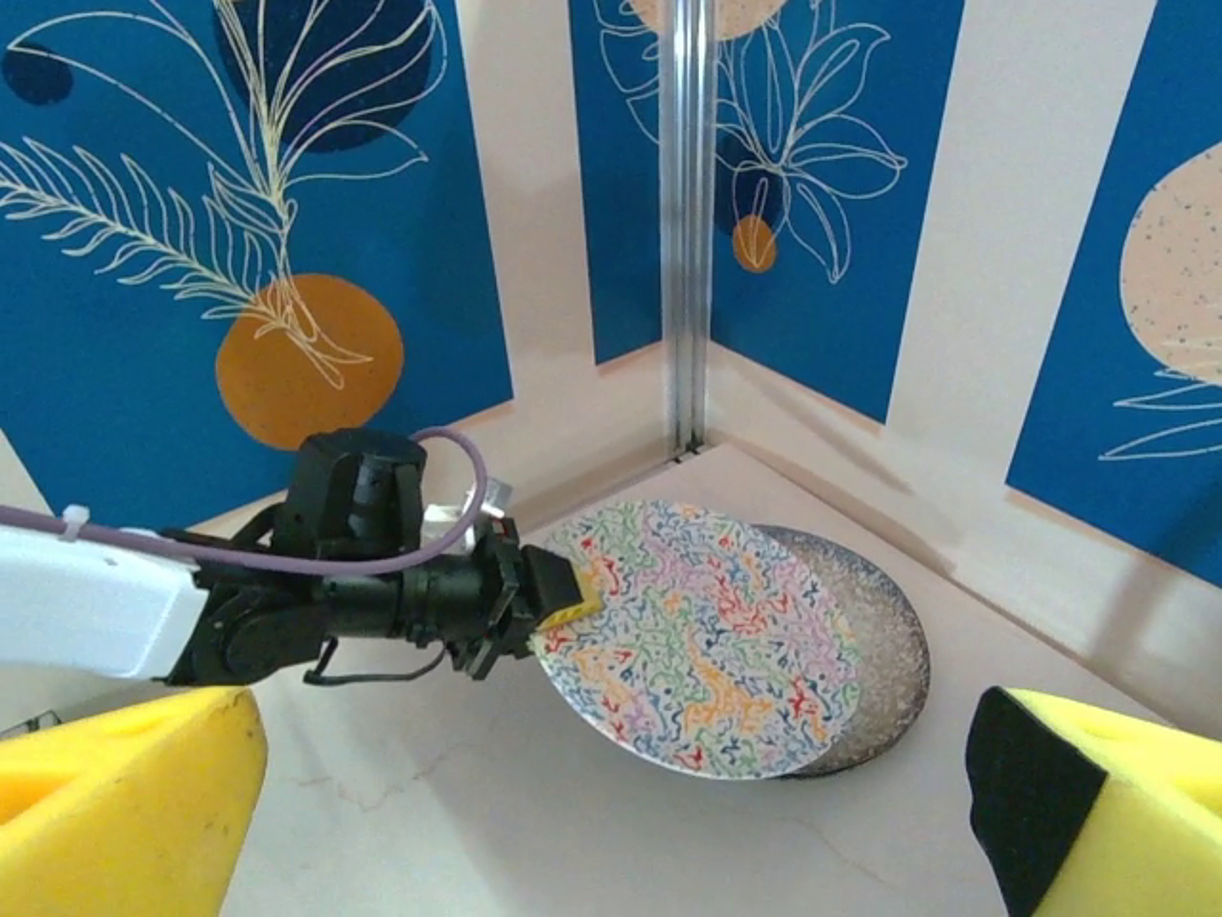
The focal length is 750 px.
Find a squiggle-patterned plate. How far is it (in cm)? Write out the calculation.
Location: (715, 667)
Edges: (574, 622), (856, 665)
Span in the image = √((856 - 574)² + (665 - 622)²) = 285 px
True span ≈ 20.9 cm
Distance = focal length × true span / span in the image = 750 × 20.9 / 285 = 55.0 cm
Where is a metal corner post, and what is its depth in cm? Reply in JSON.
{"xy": [694, 71], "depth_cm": 73.1}
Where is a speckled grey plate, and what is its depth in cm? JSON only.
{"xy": [892, 673], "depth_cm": 61.0}
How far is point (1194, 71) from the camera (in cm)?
44.2
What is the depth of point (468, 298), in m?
0.721
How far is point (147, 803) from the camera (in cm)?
7.2
